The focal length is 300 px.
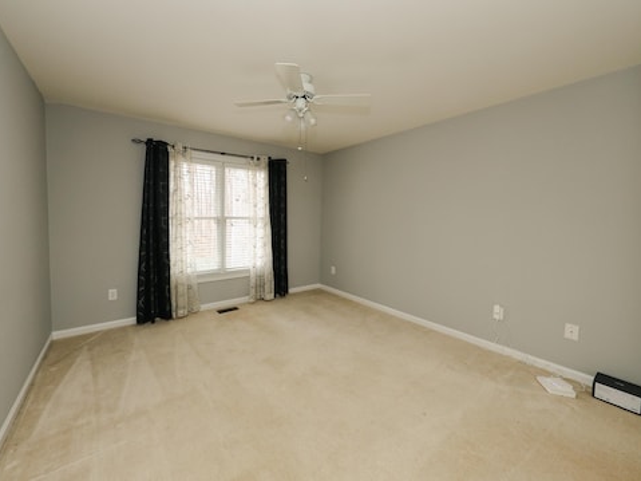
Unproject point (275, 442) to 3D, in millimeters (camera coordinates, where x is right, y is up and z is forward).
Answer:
(-261, -1153, 1699)

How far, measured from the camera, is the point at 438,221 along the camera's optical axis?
3.37m

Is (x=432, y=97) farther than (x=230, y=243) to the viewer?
No

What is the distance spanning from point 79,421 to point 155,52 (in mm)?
2444

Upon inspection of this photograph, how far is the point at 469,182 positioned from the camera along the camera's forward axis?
3.07 m

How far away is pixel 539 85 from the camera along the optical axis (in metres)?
2.43

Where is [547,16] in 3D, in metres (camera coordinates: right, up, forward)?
(1.25, 1.23, 1.66)

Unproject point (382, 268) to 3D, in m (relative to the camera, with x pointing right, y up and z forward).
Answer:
(0.83, -0.38, 4.07)

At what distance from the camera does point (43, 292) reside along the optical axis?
2.69 m

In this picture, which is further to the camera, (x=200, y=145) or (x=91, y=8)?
(x=200, y=145)

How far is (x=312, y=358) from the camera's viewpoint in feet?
8.87

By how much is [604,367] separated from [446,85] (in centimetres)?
251

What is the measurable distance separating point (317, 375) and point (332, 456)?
81 cm

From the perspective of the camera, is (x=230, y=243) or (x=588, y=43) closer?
(x=588, y=43)

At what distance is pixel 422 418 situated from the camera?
1.92 m

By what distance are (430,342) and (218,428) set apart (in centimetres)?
217

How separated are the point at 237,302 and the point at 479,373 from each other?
3.08 meters

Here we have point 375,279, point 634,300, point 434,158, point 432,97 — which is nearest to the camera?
point 634,300

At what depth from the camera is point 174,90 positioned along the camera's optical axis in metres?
2.61

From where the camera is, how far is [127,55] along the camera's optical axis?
2072 millimetres

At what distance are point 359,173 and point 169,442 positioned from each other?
12.1 feet

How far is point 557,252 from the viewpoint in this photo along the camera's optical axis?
2.50 m

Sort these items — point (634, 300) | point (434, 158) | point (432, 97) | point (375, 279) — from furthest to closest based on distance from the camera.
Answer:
point (375, 279)
point (434, 158)
point (432, 97)
point (634, 300)
